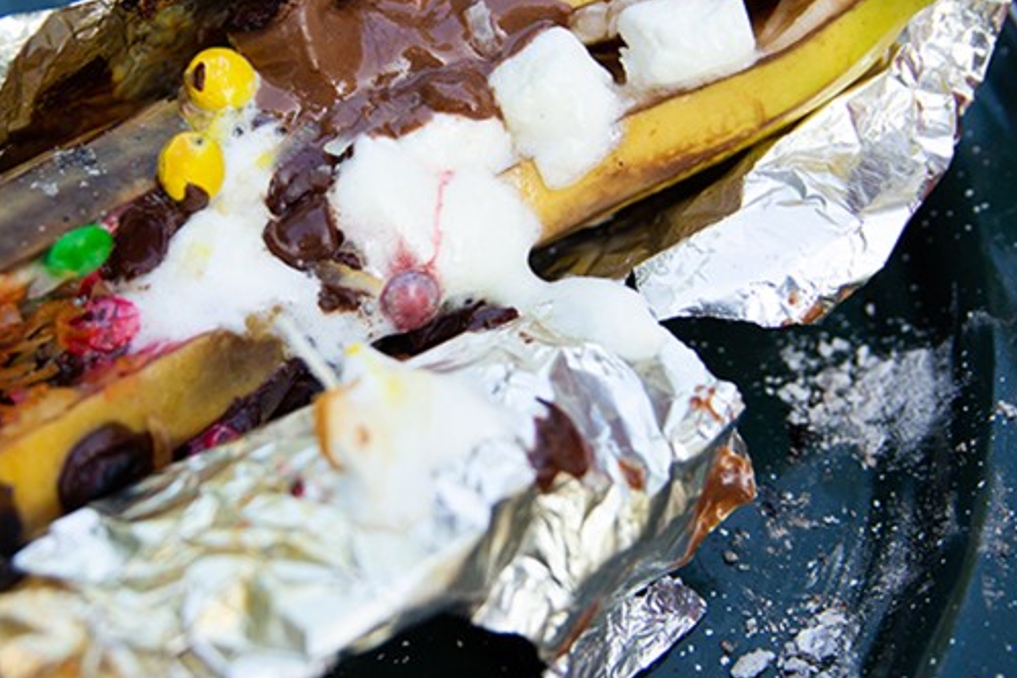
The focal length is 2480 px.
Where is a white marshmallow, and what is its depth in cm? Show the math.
Pixel: (558, 105)
Edges: (536, 35), (580, 176)
Span in pixels = sqrt((580 - 536)**2 + (176 - 35)**2) = 148 px
Real span ~ 1.8 cm
Distance from the camera = focal length * real span / span in pixels = 2480 * 1.8 / 148 = 30.2 cm
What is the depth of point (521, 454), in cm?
26.8
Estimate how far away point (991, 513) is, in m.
0.294
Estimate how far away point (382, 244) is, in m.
0.289
